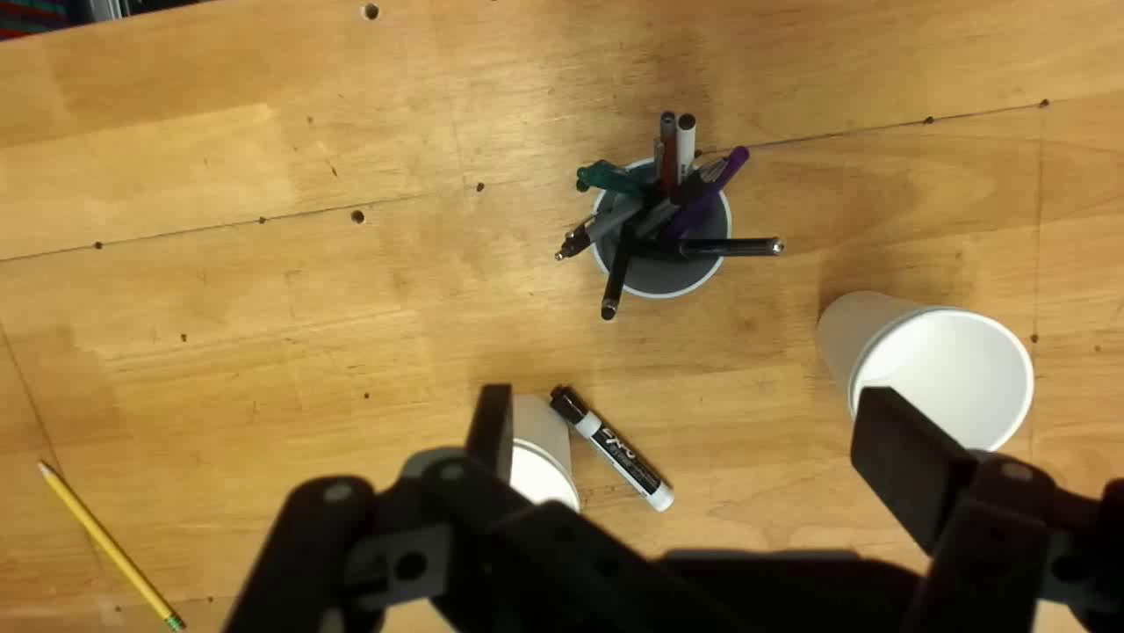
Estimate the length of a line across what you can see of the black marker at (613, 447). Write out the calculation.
Physical span ≈ 12.3 cm
Opposite edges: (553, 389), (671, 503)
Span in the image = √((671 - 553)² + (503 - 389)²) = 164 px
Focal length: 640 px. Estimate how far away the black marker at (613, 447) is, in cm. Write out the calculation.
Distance = focal length · physical span / span in the image = 640 · 12.3 / 164 = 48.0 cm
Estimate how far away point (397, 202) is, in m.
0.450
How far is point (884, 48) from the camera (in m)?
0.402
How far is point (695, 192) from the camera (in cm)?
34.5
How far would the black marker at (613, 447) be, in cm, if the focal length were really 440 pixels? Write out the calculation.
Distance = focal length · physical span / span in the image = 440 · 12.3 / 164 = 33.0 cm
